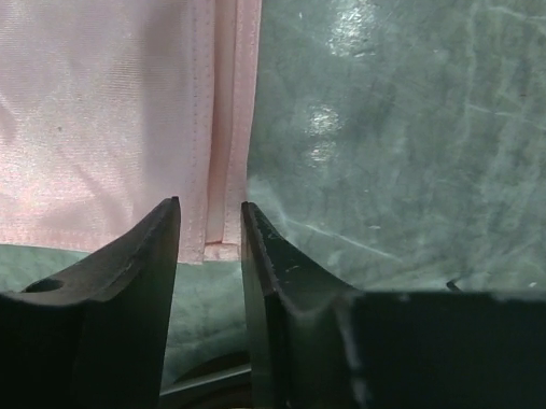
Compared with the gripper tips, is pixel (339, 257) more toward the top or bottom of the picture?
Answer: bottom
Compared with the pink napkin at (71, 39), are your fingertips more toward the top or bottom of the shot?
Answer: bottom
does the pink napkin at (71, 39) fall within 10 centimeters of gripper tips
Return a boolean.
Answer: true
